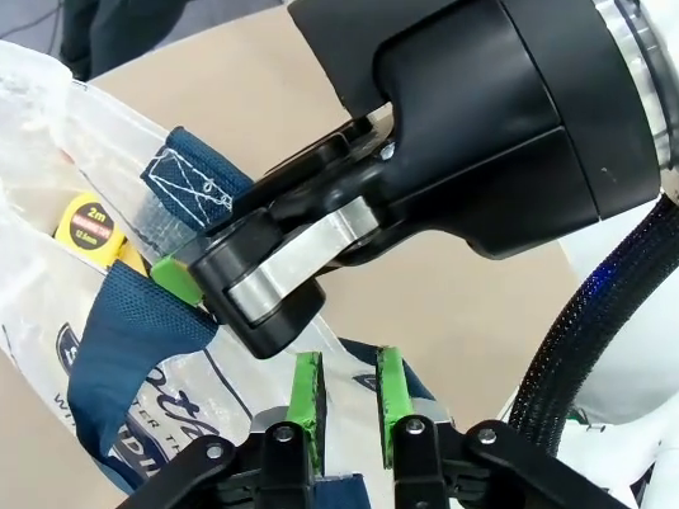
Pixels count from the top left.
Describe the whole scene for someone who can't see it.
A pale bag with blue handles and printed lettering lies on a light brown surface, with a yellow item at its opening. A black robot arm with a gripper reaches over the bag, and another pair of gripper fingers with green pads shows at the bottom of the view.

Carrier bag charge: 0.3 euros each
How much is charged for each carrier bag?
0.3 euros

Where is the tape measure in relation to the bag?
The tape measure is in the opening of the bag.

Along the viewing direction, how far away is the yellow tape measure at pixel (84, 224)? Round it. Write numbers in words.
Thirteen inches

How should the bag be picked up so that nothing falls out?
Hold it by its blue fabric handles and keep the open side facing up.

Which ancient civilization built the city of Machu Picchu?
The Inca

